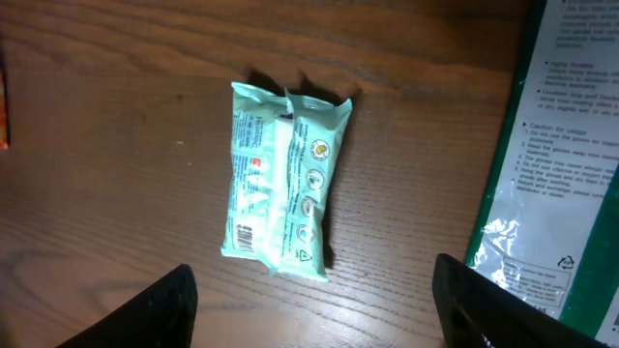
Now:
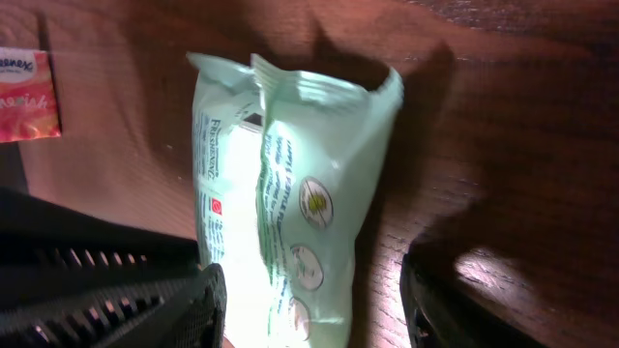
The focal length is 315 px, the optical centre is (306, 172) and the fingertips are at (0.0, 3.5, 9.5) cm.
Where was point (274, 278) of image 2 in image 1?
[290, 195]
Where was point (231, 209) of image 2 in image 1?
[265, 165]
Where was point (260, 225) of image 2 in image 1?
[288, 167]
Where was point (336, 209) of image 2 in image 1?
[327, 151]
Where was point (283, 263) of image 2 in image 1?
[297, 184]
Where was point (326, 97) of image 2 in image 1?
[318, 107]
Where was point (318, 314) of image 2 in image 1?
[319, 201]
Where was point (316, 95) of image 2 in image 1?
[313, 106]
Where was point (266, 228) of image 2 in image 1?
[289, 168]
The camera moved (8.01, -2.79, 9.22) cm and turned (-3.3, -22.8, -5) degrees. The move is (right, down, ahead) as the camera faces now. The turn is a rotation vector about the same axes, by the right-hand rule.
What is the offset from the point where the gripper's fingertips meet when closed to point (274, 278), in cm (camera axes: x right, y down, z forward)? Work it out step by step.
In image 1: (290, 195)
Lens distortion: small
Corrected for the turn = (290, 195) rotated by (3.3, 22.8, 5) degrees = (418, 182)
Parallax in x = 418 - 274 = 144 px
Pixels from centre = 418 - 306 = 112 px
Depth = (focal length · move right - pixels from centre · move ahead) / parallax = (315 · 8.01 - 112 · 9.22) / 144 = (2523.15 - 1032.64) / 144 = 1490.51 / 144 = 10.4 cm
Right of the camera = (x - centre x) · depth / focal length = (274 - 306) · 10.4 / 315 = -1.1 cm
Down from the camera = (y - centre y) · depth / focal length = (278 - 172) · 10.4 / 315 = 3.5 cm
From the fingertips = (right, down, depth) - fingertips = (-1.1, 3.5, 10.4) - (0.0, 3.5, 9.5) = (-1.1, 0.0, 0.9) cm
Would the fingertips close on that exact spot? maybe
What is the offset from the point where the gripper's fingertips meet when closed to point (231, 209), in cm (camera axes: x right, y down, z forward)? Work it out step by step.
In image 1: (265, 165)
Lens distortion: small
Corrected for the turn = (265, 165) rotated by (3.3, 22.8, 5) degrees = (394, 148)
Parallax in x = 394 - 231 = 163 px
Pixels from centre = 394 - 306 = 88 px
Depth = (focal length · move right - pixels from centre · move ahead) / parallax = (315 · 8.01 - 88 · 9.22) / 163 = (2523.15 - 811.36) / 163 = 1711.79 / 163 = 10.5 cm
Right of the camera = (x - centre x) · depth / focal length = (231 - 306) · 10.5 / 315 = -2.5 cm
Down from the camera = (y - centre y) · depth / focal length = (209 - 172) · 10.5 / 315 = 1.2 cm
From the fingertips = (right, down, depth) - fingertips = (-2.5, 1.2, 10.5) - (0.0, 3.5, 9.5) = (-2.5, -2.3, 1.0) cm
Would the fingertips close on that exact spot? no
